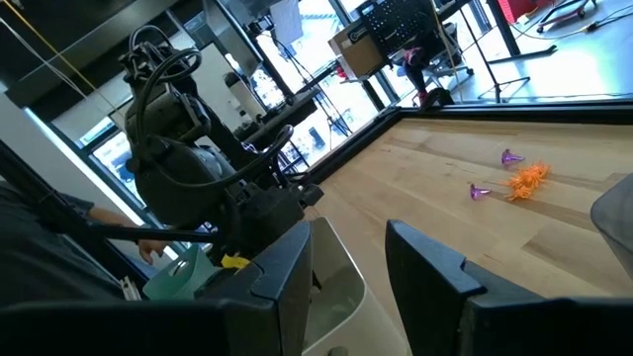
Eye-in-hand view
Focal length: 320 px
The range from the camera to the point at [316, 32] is 347 centimeters.
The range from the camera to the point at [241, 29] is 120 centimeters.
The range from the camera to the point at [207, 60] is 320 centimeters.
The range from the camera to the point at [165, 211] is 27 centimeters.
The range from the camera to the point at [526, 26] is 328 centimeters.
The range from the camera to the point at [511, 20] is 334 centimeters.
